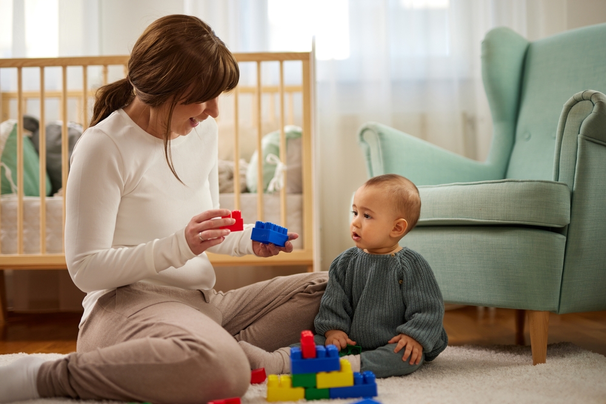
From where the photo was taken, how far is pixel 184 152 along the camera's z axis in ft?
3.53

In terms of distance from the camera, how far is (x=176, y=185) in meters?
1.03

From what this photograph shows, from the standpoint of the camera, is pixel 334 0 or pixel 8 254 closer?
pixel 8 254

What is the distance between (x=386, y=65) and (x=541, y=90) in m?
0.73

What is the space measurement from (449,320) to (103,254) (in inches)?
53.3

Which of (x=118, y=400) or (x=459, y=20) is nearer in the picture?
(x=118, y=400)

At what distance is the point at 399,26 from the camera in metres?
2.30

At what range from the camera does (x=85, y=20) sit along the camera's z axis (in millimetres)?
2346

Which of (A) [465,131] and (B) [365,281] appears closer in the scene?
(B) [365,281]

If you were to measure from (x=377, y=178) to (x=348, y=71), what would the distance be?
1.35 metres

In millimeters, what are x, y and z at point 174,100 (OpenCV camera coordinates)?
(-234, -184, 916)

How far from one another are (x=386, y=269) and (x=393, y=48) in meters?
1.53

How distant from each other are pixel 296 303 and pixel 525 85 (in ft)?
4.16

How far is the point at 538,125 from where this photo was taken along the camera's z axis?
1729 mm

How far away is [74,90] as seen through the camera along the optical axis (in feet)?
7.64

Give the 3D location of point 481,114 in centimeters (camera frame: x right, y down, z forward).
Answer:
(81, -40, 229)

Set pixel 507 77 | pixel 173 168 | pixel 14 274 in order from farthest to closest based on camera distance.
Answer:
pixel 14 274 > pixel 507 77 > pixel 173 168

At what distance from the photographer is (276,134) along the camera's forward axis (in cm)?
201

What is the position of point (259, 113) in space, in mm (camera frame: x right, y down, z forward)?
(-149, -304, 1730)

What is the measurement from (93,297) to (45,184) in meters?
1.02

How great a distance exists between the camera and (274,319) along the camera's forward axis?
108 cm

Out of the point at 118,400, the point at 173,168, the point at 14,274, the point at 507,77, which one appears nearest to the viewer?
the point at 118,400

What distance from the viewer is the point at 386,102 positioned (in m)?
2.28
